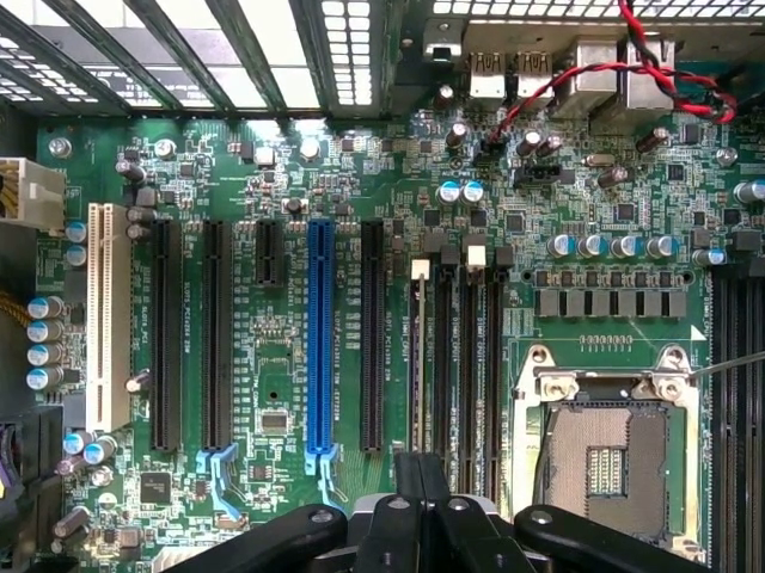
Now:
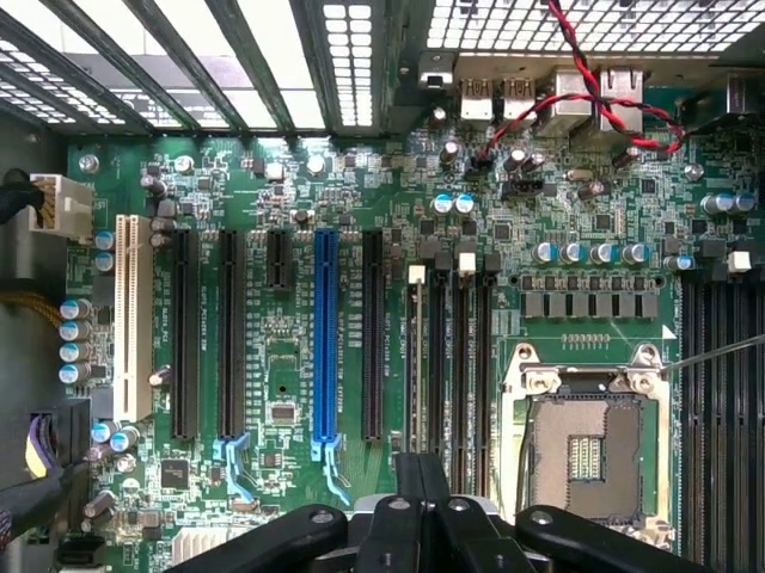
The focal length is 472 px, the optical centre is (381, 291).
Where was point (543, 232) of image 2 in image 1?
[559, 223]
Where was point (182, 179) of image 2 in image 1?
[163, 165]
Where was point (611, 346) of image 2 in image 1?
[634, 349]
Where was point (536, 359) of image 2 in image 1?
[551, 363]
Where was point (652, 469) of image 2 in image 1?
[679, 484]
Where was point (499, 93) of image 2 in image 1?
[512, 69]
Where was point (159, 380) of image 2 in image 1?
[137, 385]
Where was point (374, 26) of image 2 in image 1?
out of view
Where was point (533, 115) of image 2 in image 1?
[550, 92]
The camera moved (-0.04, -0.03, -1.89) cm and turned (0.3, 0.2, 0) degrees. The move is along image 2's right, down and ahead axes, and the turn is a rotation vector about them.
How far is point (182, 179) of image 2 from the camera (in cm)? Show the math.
Match in image 1: (163, 165)
Lens distortion: small
Corrected for the turn = (163, 165) rotated by (-0.3, -0.2, 0) degrees = (161, 167)
Shift in x = 161 - 182 = -21 px
Pixels from centre = 161 - 381 = -220 px
Depth = (focal length * move right - pixels from centre * move ahead) / shift = (472 * (-0.04) - (-220) * (-1.89)) / (-21) = (-18.88 - 415.8) / (-21) = -434.68 / (-21) = 20.7 cm
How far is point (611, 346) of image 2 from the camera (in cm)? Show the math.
Match in image 1: (634, 349)
Lens distortion: small
Corrected for the turn = (634, 349) rotated by (-0.3, -0.2, 0) degrees = (632, 351)
Shift in x = 632 - 611 = 21 px
Pixels from centre = 632 - 381 = 251 px
Depth = (focal length * move right - pixels from centre * move ahead) / shift = (472 * (-0.04) - 251 * (-1.89)) / 21 = (-18.88 - (-474.39)) / 21 = 455.51 / 21 = 21.7 cm
